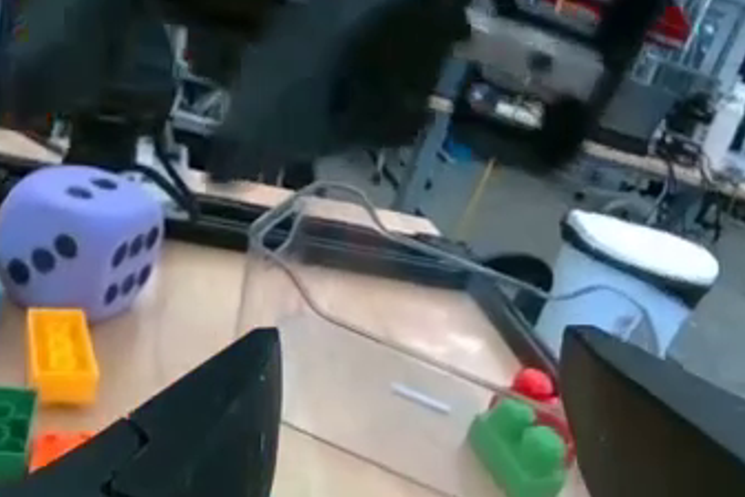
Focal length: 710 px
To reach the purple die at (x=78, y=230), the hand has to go left.
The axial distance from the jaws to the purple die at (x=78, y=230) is 31 centimetres.
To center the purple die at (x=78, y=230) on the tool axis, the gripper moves 18 centimetres to the left and 10 centimetres down.
